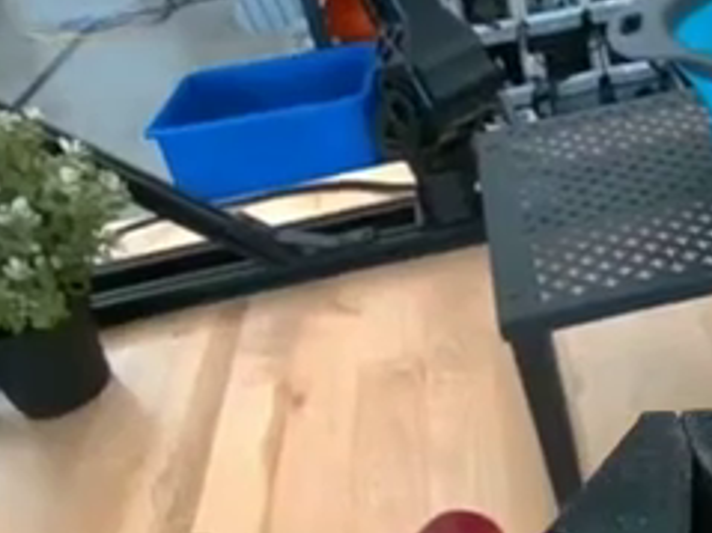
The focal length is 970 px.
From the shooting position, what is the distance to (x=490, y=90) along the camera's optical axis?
717mm

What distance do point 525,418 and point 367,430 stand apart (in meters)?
0.102

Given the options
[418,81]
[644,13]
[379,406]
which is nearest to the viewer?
[644,13]

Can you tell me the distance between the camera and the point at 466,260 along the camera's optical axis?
2.501 ft

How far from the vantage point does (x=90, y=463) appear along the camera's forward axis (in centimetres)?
67.8

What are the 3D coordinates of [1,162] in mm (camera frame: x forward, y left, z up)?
(652, 209, 63)

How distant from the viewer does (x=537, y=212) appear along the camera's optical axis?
1.686 ft

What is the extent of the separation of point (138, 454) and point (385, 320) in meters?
0.187

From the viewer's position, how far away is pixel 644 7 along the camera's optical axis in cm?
50.5

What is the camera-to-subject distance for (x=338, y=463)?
23.65 inches

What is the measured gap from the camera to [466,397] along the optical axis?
618 millimetres

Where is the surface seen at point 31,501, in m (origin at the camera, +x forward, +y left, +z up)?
(0.663, 0.197, -0.149)

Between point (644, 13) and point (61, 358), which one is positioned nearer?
point (644, 13)

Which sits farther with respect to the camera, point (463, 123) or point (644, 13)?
point (463, 123)

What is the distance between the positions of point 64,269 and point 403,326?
0.223m

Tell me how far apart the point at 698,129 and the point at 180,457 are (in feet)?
1.269

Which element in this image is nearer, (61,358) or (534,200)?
(534,200)

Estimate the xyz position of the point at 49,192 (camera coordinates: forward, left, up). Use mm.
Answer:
(661, 185, 46)

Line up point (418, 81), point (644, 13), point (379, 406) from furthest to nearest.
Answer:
point (418, 81), point (379, 406), point (644, 13)

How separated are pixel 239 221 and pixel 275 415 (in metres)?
0.187

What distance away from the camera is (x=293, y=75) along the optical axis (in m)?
2.700

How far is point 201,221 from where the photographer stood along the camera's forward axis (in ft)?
2.559

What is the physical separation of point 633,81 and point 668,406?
6.375ft
